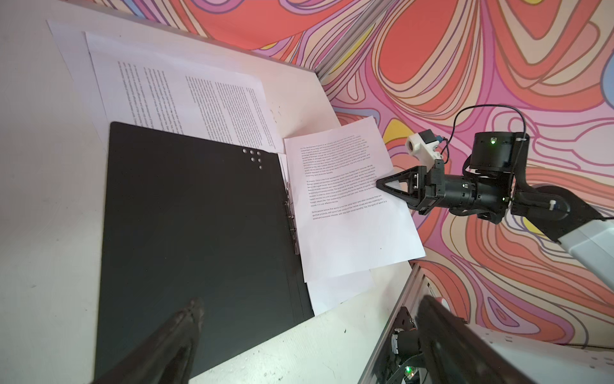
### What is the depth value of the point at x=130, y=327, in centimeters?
22.8 cm

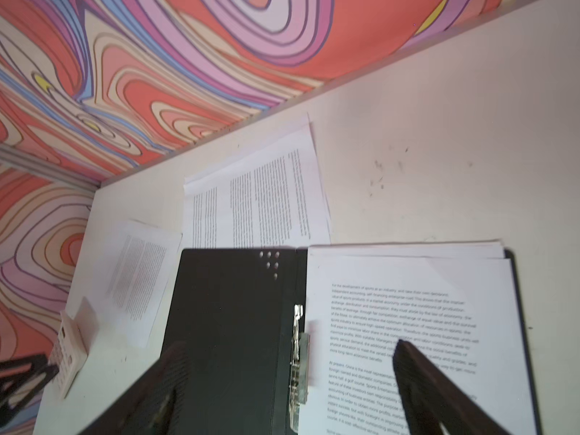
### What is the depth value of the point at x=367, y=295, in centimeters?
29.3 cm

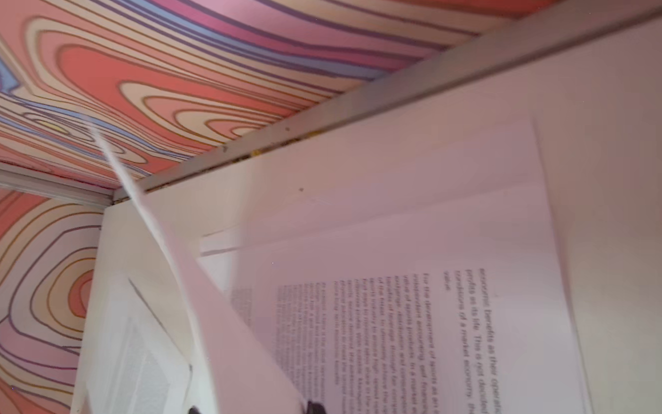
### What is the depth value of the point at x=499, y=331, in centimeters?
15.2 cm

